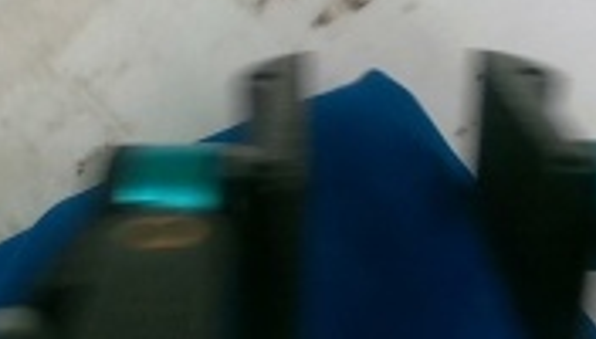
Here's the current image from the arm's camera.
> Please tell me the depth of the spot at (96, 66) as seen from the camera. In centimetres, please. Format: JSON
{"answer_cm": 13.2}
> Relative to the spot at (523, 252), how far back does the spot at (1, 177) sit (centimetres)? Format: JSON
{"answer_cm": 4.0}
> Range to the spot at (218, 18) (centimetres)? Format: JSON
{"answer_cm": 13.6}
> Identify whichever of the spot at (513, 49) and the spot at (265, 171) lies farther from the camera. Format: JSON
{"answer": "spot at (513, 49)"}
> The spot at (259, 49) — depth (centimetres)? Format: JSON
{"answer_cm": 13.4}
